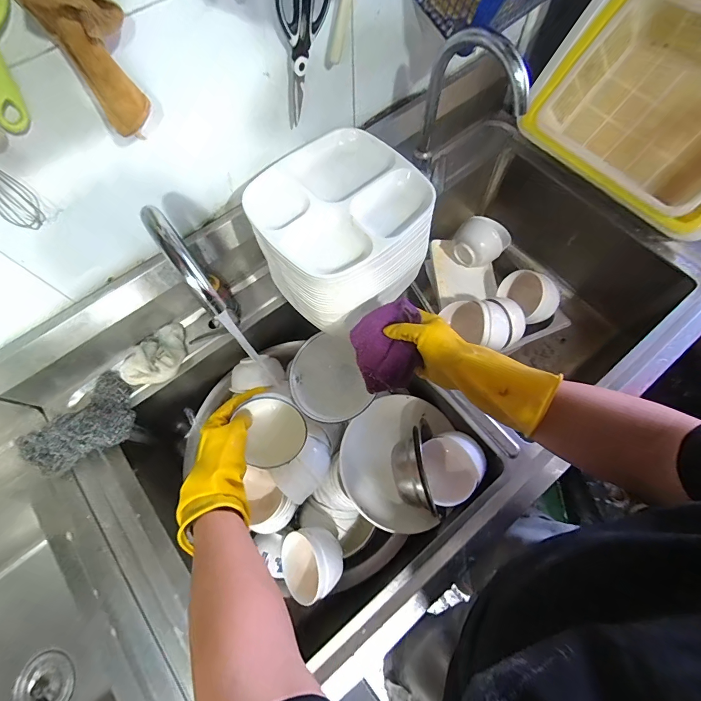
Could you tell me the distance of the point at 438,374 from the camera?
0.499 metres

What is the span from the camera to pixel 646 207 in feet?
2.151

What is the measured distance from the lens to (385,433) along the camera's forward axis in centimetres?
69.2

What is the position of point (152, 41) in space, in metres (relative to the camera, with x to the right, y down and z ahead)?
(-0.231, -0.361, 0.424)

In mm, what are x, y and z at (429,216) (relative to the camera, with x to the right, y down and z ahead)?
(123, -210, 569)

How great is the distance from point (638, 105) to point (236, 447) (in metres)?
0.962

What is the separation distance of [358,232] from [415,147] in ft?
1.078

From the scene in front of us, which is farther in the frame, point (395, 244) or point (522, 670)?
point (395, 244)

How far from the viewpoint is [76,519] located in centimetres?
58.4

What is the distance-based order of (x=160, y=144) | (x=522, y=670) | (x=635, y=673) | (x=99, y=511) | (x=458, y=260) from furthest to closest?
1. (x=458, y=260)
2. (x=99, y=511)
3. (x=160, y=144)
4. (x=522, y=670)
5. (x=635, y=673)

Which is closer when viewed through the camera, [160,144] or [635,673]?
[635,673]

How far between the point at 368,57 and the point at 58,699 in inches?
52.08

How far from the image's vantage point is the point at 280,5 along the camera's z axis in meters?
0.470

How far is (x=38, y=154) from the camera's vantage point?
426 millimetres

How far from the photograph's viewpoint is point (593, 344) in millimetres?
896

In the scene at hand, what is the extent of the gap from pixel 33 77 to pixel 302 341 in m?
0.567

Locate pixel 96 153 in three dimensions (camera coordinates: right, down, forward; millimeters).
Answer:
(-326, -253, 465)

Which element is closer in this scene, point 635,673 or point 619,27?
point 635,673

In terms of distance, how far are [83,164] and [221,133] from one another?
0.196 metres

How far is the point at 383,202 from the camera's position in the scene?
0.552 meters

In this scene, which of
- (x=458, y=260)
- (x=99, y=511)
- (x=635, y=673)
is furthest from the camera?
(x=458, y=260)

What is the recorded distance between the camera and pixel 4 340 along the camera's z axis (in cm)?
56.1

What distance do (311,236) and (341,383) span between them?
289mm
